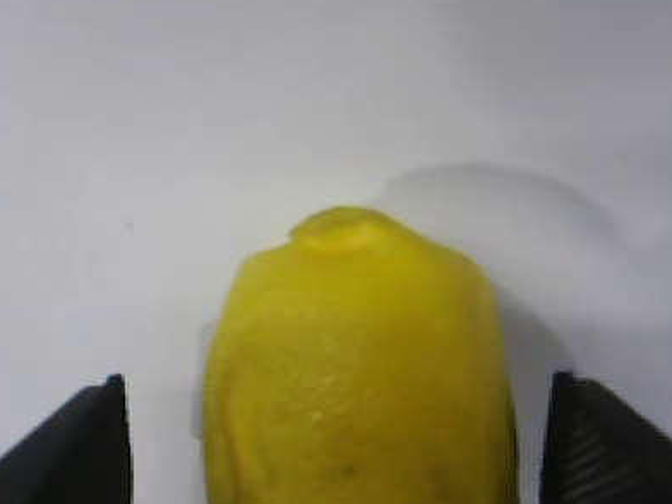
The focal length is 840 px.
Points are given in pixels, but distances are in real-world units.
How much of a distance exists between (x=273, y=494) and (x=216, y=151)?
0.182 feet

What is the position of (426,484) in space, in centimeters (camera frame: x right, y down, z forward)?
(1.0, 2.7, 9.6)

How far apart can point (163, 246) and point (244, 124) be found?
0.024 meters

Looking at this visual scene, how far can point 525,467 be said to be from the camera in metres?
0.140

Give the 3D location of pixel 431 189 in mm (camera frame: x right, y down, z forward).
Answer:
(15, -10, 129)

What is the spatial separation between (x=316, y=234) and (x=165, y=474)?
0.062 m

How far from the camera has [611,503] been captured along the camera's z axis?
0.096m

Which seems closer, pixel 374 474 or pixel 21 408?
pixel 374 474

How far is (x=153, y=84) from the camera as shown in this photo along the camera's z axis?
5.04 inches

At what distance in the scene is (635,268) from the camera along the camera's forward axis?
0.431 feet

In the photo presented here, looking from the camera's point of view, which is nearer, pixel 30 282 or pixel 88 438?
pixel 88 438

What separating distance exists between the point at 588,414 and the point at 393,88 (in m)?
0.055

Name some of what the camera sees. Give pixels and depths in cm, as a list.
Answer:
- small bright yellow oval lemon [357, 482]: 9.5 cm

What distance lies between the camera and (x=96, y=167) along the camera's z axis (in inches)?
5.19

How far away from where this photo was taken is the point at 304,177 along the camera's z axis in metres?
0.130

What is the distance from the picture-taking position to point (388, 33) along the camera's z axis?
0.408ft

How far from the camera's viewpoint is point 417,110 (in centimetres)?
12.7
